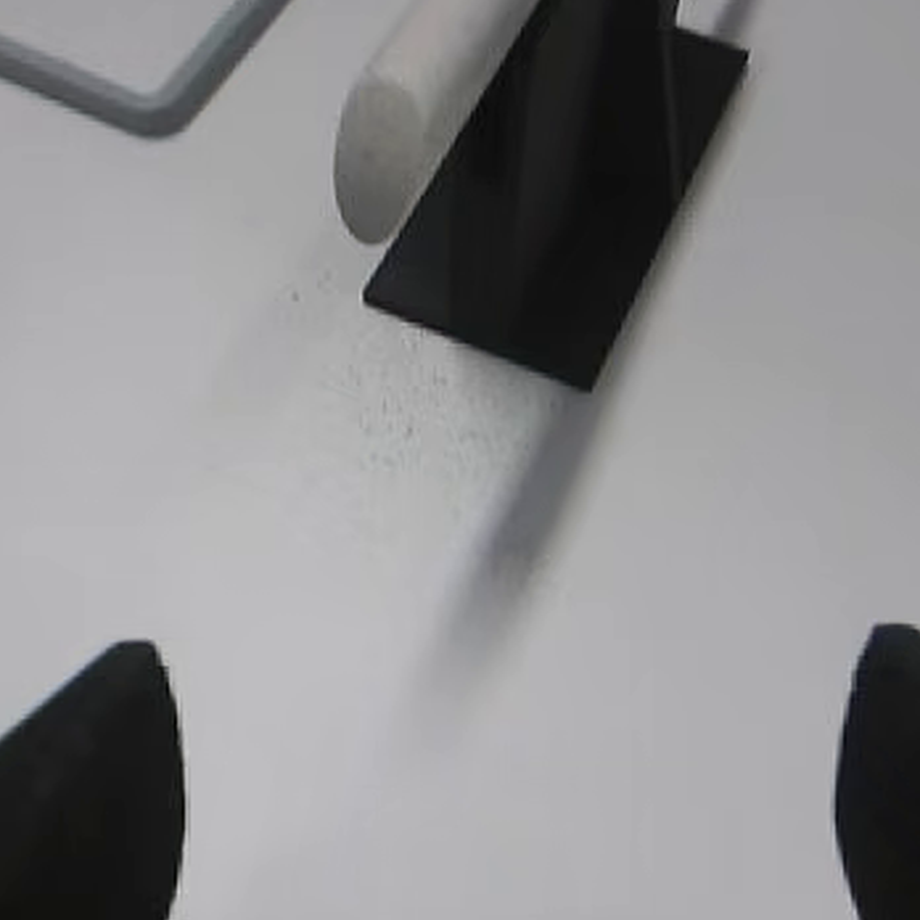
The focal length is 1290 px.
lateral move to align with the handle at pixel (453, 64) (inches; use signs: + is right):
-0.4
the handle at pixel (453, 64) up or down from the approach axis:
up
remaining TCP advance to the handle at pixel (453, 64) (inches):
6.5
